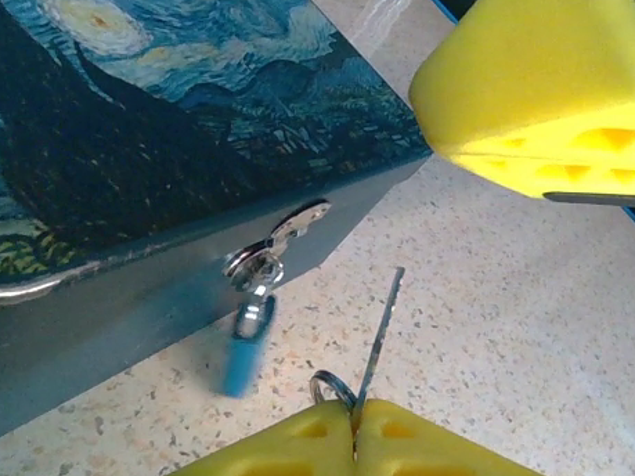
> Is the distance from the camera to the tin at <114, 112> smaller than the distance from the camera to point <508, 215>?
Yep
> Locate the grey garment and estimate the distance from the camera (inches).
The camera can't see the grey garment from here.
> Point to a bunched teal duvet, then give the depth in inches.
This image doesn't seem to have a bunched teal duvet in it.
